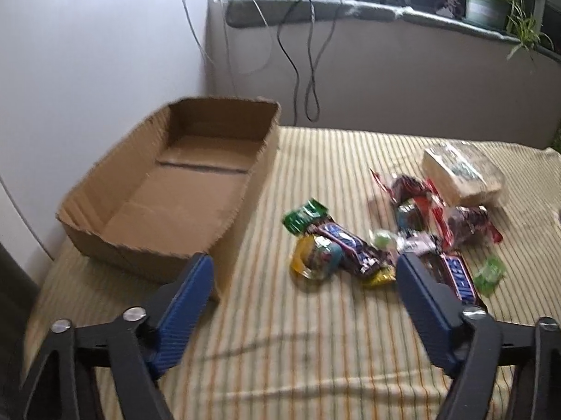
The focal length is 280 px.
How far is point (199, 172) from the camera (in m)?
0.333
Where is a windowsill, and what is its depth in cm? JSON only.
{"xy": [241, 14], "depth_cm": 59.7}
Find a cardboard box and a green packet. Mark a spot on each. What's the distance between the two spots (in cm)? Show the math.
Cardboard box: pixel (177, 189), depth ≈ 30.6 cm
Green packet: pixel (313, 212), depth ≈ 29.1 cm
Offset across the image ≈ 15.8 cm
Depth offset = 30.6 - 29.1 = 1.5 cm
Straight-line distance = sqrt(offset across the image^2 + depth offset^2) = sqrt(15.8^2 + 1.5^2) = 15.9 cm
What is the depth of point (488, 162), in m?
0.315
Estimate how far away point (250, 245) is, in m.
0.258
